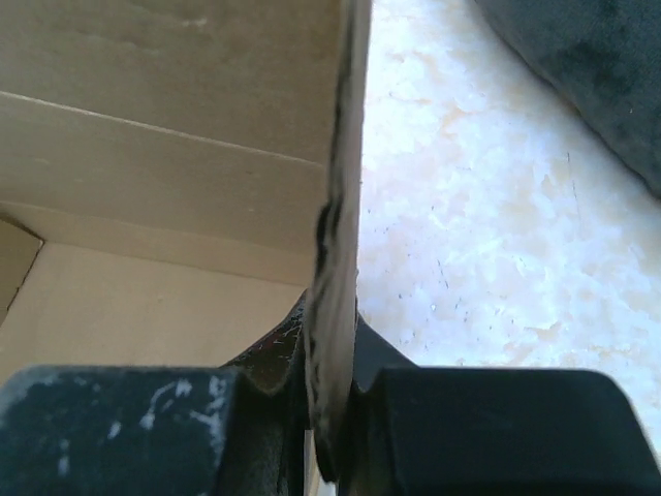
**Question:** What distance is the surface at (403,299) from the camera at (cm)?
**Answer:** I'd say 31.2 centimetres.

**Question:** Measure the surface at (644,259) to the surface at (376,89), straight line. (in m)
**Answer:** Straight line: 0.271 metres.

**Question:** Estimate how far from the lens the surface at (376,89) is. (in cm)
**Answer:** 38.3 centimetres or so.

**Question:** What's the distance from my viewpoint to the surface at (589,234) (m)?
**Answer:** Looks like 0.331 metres.

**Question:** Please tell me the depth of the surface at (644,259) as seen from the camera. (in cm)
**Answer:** Its depth is about 32.3 centimetres.

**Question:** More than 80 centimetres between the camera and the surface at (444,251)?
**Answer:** no

